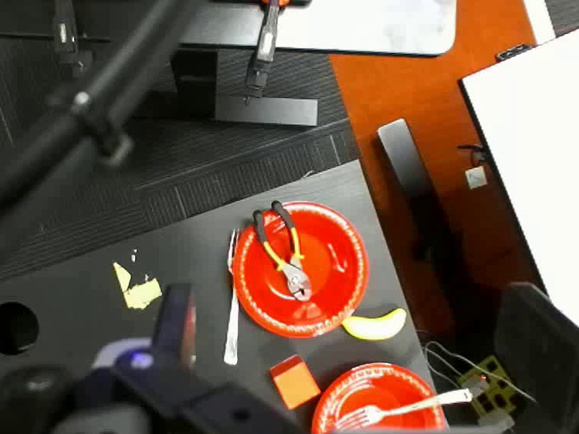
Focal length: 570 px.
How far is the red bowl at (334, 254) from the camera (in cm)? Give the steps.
True size ≈ 18.0 cm
Edge pixels: (245, 310), (357, 233)
Apparent size = √((357 − 245)² + (310 − 233)²) = 136 px
Depth = focal length × true size ÷ apparent size = 570 × 18.0 ÷ 136 = 75.4 cm
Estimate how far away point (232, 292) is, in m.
0.788
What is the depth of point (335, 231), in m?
0.756
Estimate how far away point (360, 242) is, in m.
0.754
